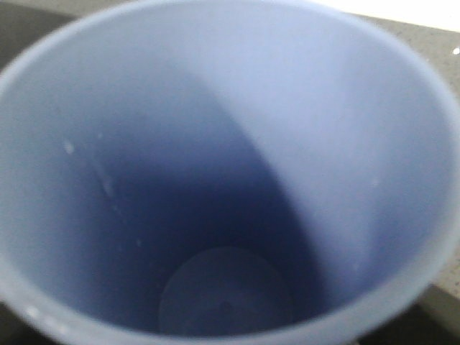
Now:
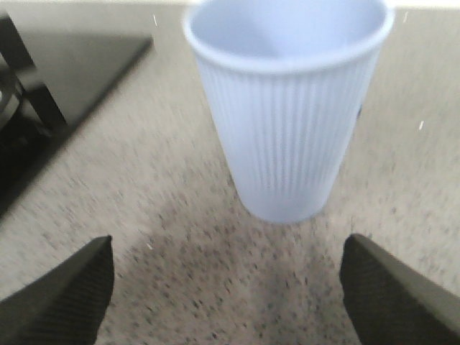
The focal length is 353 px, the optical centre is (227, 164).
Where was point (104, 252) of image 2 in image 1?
on the gripper
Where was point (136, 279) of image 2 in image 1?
out of view
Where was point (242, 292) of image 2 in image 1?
out of view
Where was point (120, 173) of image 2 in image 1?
out of view
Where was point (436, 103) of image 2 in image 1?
out of view
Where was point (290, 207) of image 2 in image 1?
out of view
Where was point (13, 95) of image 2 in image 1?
out of view
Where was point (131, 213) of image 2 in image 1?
out of view
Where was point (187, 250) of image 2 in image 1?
out of view
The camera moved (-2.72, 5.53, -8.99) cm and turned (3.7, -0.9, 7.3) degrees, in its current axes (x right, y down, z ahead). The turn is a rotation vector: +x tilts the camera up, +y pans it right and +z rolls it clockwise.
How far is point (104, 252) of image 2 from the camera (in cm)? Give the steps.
Same point in image 1: it moves with the camera, so can't triangulate
Estimated depth ≈ 10.2 cm
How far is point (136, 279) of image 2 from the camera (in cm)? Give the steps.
Same point in image 1: out of view, so can't triangulate
Estimated depth ≈ 19.0 cm
